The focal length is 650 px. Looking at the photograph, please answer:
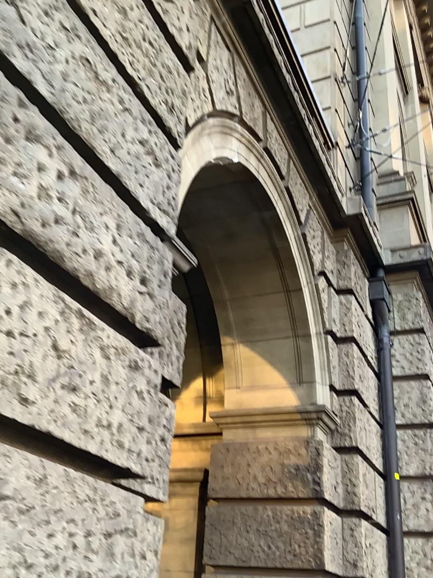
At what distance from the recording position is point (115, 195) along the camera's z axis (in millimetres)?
2426

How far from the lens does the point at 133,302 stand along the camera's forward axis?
2.43m

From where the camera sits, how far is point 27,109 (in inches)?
78.9

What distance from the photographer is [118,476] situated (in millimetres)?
2373

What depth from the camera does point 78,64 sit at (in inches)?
90.8

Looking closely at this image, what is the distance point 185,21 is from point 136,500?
241 cm

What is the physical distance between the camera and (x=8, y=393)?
176 cm

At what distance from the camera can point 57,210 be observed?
80.2 inches

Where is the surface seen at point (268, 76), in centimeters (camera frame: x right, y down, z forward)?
(39, -161, 491)

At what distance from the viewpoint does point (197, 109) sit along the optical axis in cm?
372

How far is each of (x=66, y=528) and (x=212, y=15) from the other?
3.48 m

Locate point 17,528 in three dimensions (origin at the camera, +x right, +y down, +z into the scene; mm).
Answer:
(-527, 634, 1710)

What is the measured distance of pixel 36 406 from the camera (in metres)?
1.85

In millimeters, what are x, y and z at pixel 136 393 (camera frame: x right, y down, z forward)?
(-299, 392, 2427)

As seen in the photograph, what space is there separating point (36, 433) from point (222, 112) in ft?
9.41
